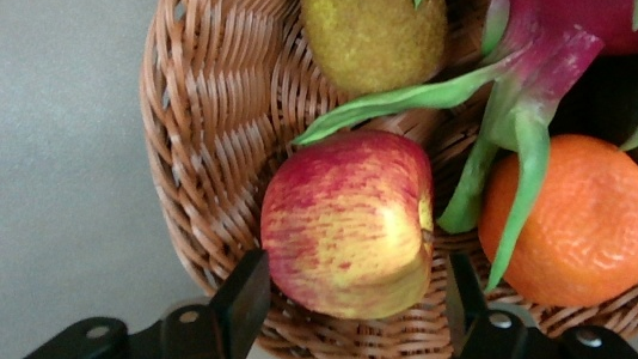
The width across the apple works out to 0.062 meters.
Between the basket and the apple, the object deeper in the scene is the basket.
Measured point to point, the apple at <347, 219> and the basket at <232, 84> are 0.071 meters apart.
